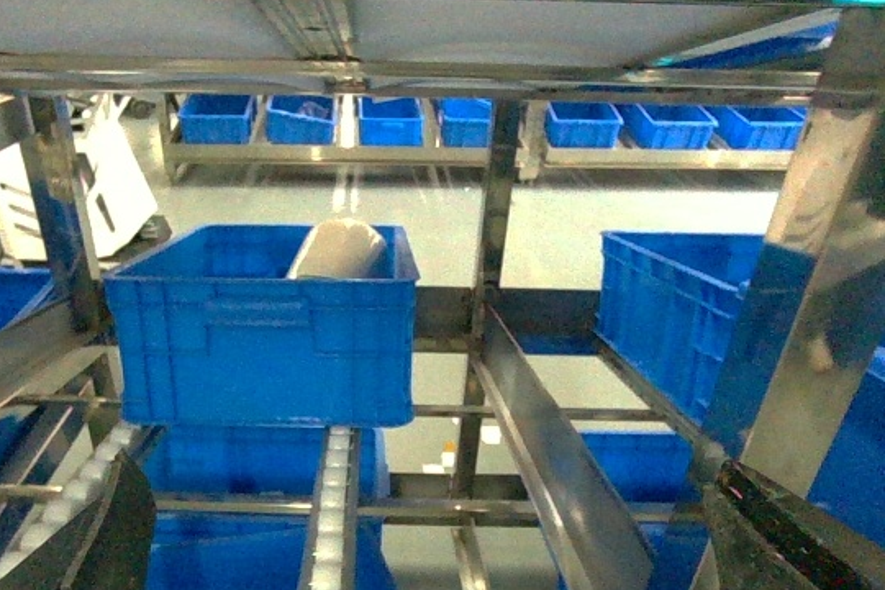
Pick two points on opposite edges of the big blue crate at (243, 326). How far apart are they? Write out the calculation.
Actual size: about 30.0 cm
Edge pixels: (117, 326), (412, 326)
Apparent size = 412 - 117 = 295 px
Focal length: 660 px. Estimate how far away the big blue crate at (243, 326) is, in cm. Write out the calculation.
Depth = focal length * actual size / apparent size = 660 * 30.0 / 295 = 67.1 cm
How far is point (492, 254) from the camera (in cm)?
102.9
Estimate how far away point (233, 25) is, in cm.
31.8
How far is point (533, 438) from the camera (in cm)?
72.0
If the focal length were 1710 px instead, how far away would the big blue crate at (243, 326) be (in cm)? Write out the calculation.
Depth = focal length * actual size / apparent size = 1710 * 30.0 / 295 = 173.9 cm
